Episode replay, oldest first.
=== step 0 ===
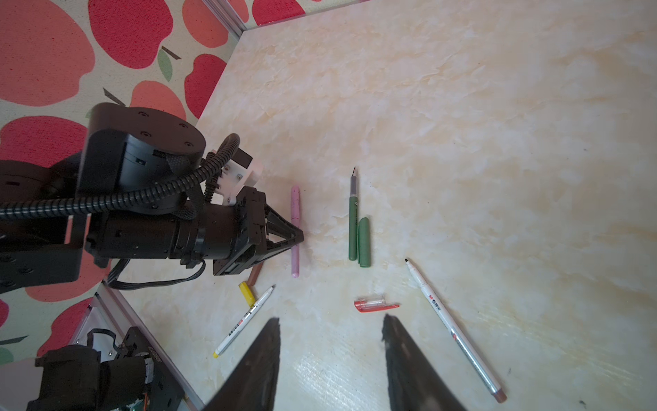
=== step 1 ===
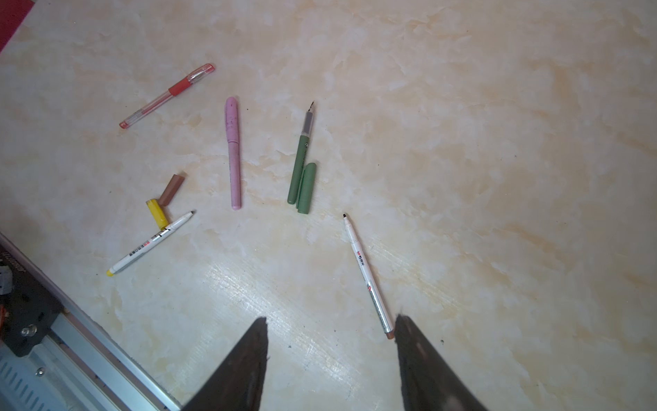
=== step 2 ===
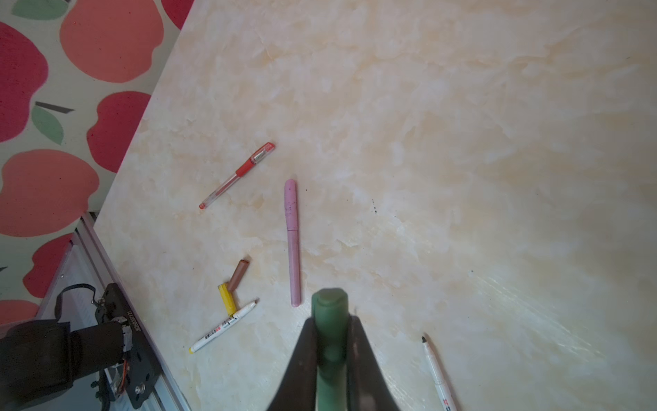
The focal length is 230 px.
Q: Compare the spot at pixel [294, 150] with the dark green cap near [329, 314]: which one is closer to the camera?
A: the dark green cap near [329, 314]
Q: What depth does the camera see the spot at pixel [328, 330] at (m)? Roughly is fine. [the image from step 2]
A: about 0.09m
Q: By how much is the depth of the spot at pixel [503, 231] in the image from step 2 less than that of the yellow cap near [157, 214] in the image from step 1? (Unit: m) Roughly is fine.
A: 0.10m
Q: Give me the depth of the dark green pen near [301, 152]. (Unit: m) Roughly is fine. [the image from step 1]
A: about 0.28m
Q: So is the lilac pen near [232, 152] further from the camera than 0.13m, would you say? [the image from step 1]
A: yes
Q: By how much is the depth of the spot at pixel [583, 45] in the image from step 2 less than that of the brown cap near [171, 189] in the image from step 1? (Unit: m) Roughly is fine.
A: 0.12m
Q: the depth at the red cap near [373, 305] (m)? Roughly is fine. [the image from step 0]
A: about 0.27m
